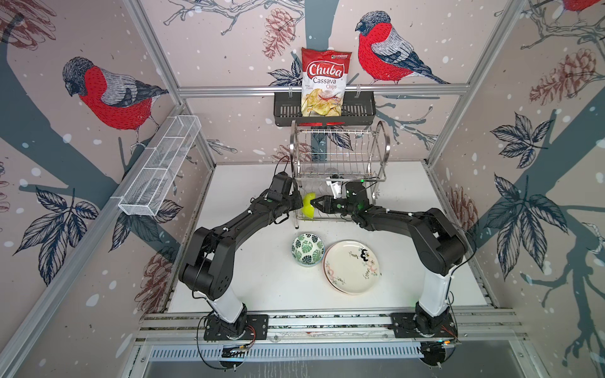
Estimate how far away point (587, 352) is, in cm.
57.0
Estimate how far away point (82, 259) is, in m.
0.529
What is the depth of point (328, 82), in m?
0.858
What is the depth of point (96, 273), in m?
0.624
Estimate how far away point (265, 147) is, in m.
1.221
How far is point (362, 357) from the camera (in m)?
0.697
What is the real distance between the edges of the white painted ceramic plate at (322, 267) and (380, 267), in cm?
20.9
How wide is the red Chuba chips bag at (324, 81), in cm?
16.9
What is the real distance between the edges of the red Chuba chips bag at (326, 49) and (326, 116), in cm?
23.3
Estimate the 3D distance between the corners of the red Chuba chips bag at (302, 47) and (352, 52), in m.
0.186
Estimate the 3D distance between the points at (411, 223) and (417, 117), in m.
0.725
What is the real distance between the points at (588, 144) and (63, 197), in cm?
124.0
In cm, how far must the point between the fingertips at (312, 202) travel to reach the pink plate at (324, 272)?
26.4
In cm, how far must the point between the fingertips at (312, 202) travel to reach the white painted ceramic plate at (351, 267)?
28.3
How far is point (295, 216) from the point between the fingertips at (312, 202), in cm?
9.5
